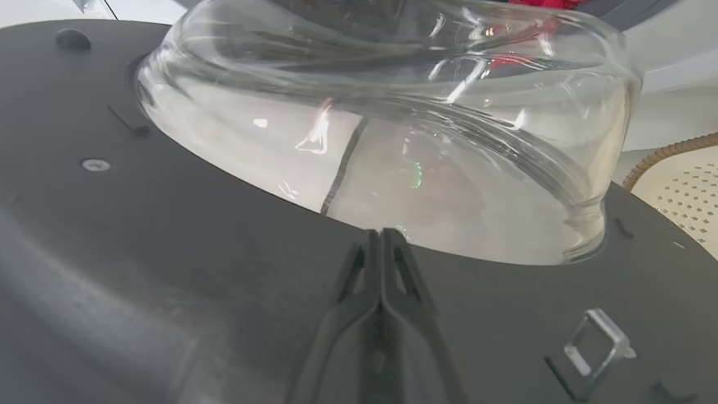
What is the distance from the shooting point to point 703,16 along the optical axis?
24.6 cm

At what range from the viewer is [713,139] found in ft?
1.165

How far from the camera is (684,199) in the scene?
0.435 metres

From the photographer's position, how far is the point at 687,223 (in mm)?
444

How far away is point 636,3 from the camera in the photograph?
0.838 ft

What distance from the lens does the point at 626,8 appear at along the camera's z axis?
0.860 feet

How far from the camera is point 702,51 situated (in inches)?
11.12
